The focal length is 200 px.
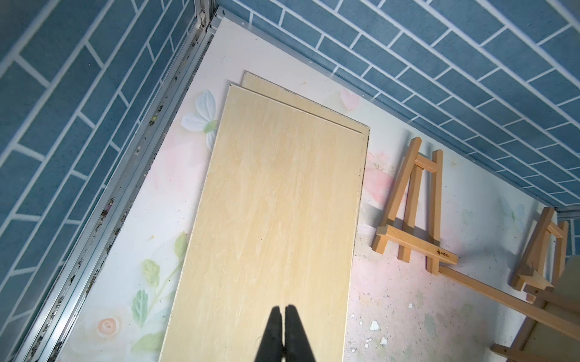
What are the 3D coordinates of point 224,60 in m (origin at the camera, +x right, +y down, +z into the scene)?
(-0.119, -0.254, 0.412)

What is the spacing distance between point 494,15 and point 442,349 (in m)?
0.597

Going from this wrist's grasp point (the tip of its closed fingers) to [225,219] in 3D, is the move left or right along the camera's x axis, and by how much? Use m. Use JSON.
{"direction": "left", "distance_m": 0.100}

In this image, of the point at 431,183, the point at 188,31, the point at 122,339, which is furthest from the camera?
the point at 431,183

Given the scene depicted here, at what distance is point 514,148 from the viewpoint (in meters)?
0.527

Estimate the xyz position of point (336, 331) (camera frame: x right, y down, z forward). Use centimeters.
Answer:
(9.6, 23.1, 36.4)

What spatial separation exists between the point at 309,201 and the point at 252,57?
31.1 centimetres

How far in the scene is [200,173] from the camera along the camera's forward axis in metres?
0.362

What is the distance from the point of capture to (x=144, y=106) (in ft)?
1.247

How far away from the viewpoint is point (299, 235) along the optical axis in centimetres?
37.6

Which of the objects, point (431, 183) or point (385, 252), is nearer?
point (385, 252)

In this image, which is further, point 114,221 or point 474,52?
point 474,52

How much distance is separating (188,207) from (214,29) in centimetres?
35.7

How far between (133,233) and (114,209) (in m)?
0.060

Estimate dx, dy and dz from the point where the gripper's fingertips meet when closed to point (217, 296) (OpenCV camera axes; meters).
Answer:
(-0.105, 0.104, 0.229)

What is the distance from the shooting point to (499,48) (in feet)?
1.149

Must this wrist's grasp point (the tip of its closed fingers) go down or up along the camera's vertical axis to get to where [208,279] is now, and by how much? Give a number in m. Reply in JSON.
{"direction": "down", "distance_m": 0.078}

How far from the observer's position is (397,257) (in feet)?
1.480

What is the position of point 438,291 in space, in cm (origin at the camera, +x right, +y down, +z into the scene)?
(36.1, 21.2, 47.0)

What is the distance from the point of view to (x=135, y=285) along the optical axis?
30.7 cm

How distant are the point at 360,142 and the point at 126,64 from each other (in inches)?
17.28

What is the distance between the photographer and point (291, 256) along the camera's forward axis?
365mm

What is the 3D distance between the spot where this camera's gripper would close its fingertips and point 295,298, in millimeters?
287

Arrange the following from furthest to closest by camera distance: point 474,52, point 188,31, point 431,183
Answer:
1. point 431,183
2. point 188,31
3. point 474,52

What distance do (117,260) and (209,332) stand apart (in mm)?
173

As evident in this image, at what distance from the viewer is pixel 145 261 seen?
315mm

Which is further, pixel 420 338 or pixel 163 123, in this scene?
pixel 420 338
